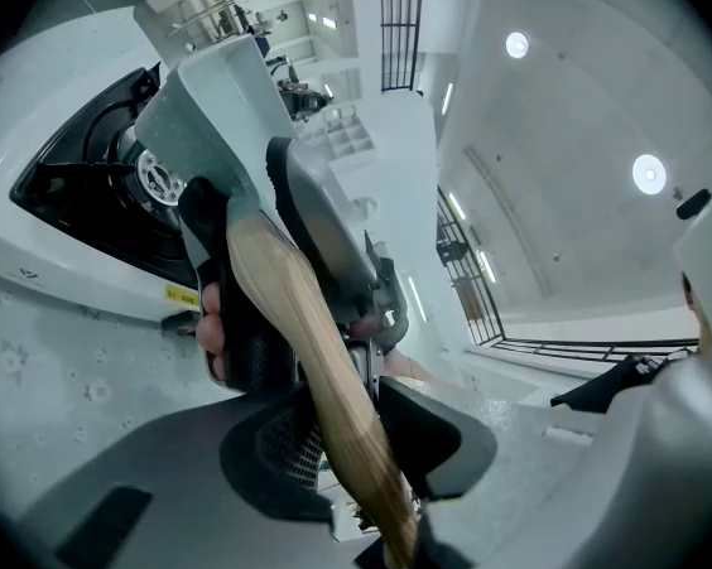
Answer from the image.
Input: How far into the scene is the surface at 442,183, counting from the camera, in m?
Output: around 6.637 meters
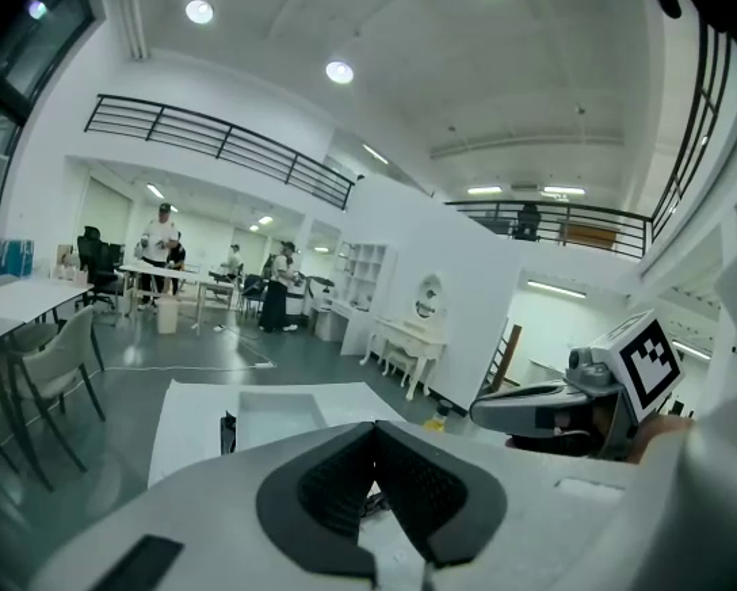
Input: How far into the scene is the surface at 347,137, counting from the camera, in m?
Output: around 4.839 meters
